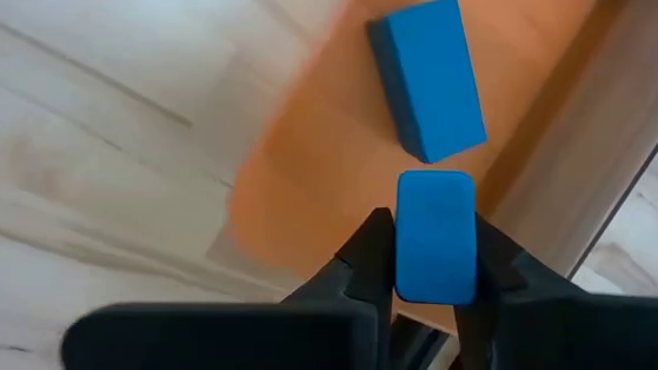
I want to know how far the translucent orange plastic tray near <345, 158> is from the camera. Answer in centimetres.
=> The estimated depth of the translucent orange plastic tray near <345, 158> from the camera is 17.5 cm.
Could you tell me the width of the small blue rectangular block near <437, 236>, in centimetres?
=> The real width of the small blue rectangular block near <437, 236> is roughly 1.6 cm.
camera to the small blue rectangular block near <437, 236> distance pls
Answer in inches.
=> The camera sees the small blue rectangular block near <437, 236> at a depth of 2.9 in.
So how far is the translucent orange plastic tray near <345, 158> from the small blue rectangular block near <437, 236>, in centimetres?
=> The translucent orange plastic tray near <345, 158> and the small blue rectangular block near <437, 236> sit about 10.6 cm from each other.
